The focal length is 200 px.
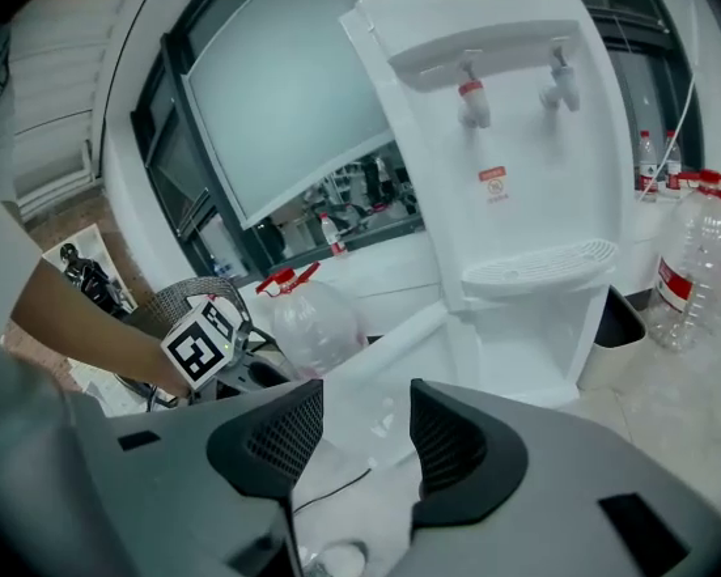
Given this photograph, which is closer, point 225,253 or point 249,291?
point 249,291

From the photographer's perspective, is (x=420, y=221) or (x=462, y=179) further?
(x=420, y=221)

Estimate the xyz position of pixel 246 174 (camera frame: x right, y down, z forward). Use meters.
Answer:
(-0.674, -0.656, 0.984)

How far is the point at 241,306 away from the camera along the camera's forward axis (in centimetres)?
71.2

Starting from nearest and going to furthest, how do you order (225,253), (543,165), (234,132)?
1. (543,165)
2. (234,132)
3. (225,253)

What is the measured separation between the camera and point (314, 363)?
0.584m

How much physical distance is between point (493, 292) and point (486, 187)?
0.136 meters

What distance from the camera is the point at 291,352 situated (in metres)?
0.589

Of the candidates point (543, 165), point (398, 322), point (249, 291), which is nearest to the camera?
point (543, 165)

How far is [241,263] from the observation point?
1473 mm

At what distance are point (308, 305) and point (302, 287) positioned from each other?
0.172 feet

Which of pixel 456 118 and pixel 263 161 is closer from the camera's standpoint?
pixel 456 118

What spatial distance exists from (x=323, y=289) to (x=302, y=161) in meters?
0.700

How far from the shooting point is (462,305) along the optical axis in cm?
27.4

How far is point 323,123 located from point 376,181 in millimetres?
356

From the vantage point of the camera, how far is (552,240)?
202 mm

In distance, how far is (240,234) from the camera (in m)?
1.150

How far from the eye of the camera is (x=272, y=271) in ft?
4.188

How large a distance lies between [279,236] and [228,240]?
0.522 metres

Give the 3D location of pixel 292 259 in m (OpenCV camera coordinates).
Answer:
(-0.433, -0.181, 1.227)

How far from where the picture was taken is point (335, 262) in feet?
3.105

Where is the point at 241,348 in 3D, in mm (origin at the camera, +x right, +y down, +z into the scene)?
(-170, 86, 258)

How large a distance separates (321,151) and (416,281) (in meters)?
0.736
